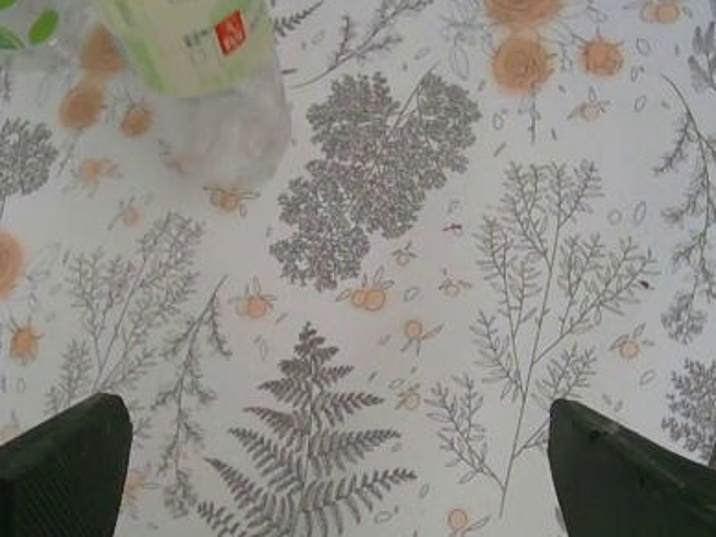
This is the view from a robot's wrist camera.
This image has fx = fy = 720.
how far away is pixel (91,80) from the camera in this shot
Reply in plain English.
429mm, roughly.

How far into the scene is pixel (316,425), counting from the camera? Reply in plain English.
Looks like 339mm.

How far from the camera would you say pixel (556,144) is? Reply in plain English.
Estimated at 360mm.

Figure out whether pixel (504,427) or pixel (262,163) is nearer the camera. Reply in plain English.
Should be pixel (504,427).

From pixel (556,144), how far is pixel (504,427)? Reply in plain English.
Close to 139mm.

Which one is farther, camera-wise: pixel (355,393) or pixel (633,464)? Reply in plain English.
I think pixel (355,393).

